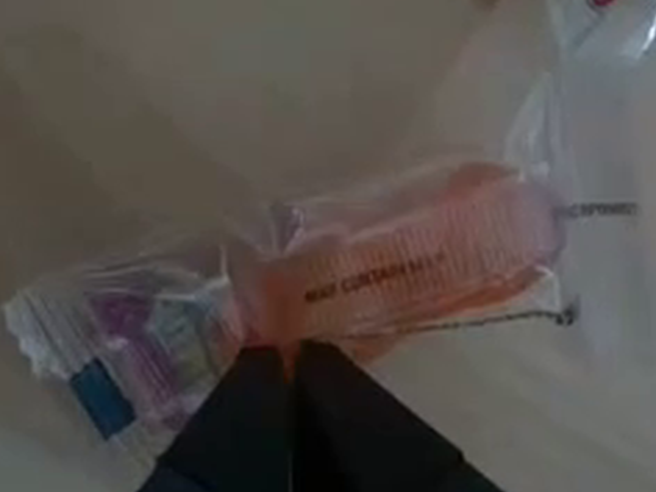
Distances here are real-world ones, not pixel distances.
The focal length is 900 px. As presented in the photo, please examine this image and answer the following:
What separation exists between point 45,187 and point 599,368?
0.086 m

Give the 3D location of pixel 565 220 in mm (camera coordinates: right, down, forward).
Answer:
(33, -4, 134)

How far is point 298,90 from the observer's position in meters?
0.114

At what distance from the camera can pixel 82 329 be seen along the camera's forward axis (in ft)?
0.366

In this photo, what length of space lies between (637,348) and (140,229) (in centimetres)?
7.9

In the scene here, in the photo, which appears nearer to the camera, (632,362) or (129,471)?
(129,471)

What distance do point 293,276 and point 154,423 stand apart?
2.7cm

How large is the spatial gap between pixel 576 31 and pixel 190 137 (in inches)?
2.14

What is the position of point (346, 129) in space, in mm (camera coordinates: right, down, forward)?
(2, -15, 118)

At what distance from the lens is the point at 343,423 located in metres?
0.082

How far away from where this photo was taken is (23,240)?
106mm

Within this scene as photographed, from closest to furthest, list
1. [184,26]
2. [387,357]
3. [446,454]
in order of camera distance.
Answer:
1. [446,454]
2. [184,26]
3. [387,357]

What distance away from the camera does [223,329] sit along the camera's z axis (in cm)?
11.8

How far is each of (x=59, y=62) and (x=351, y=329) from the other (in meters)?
0.052

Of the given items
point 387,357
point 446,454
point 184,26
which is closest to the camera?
point 446,454

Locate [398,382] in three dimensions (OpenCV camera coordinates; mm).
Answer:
(9, 19, 131)

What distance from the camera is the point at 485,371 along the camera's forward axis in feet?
0.445

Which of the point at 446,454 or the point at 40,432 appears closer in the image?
the point at 446,454

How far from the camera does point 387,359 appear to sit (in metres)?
0.130

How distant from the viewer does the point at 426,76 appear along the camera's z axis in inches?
4.72

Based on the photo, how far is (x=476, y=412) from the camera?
0.137 meters

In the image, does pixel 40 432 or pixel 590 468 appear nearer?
pixel 40 432

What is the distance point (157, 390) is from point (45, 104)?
0.040 meters
